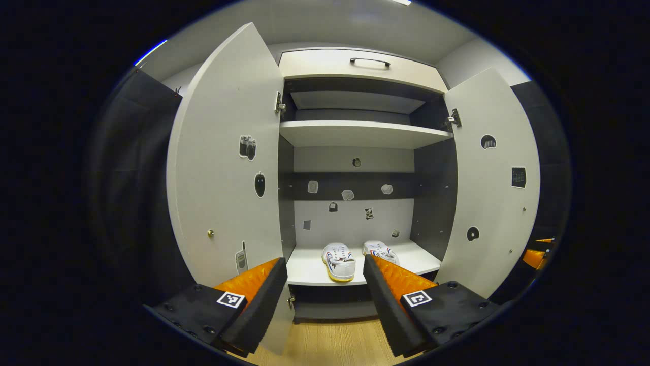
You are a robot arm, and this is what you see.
Input: Find the distance between the shoe cabinet located at 355,134 and the camera.
1: 19.2 in
2: 11.5 in
Output: 1
Input: Tell me the distance from the viewpoint to the point at 213,129.
1: 5.2 in
2: 9.7 in
3: 1.5 in
4: 2.8 in
Output: 1
Input: Compute the depth of the point at 261,105 in camera coordinates.
1: 9.7 in
2: 3.4 in
3: 5.7 in
Output: 1
